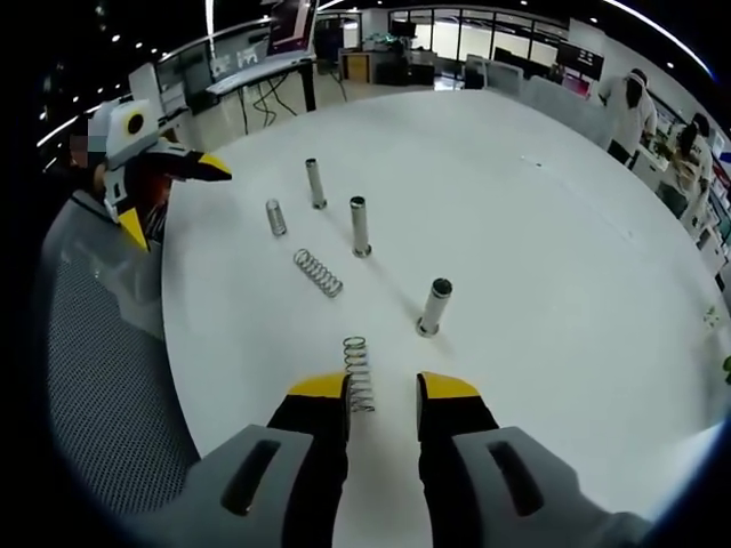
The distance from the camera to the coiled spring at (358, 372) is 15.4 cm.
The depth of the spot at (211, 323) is 17.6 cm.
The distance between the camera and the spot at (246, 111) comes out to 76.7 cm.
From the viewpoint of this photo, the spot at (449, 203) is 26.2 cm away.
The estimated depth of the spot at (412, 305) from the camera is 18.5 cm.
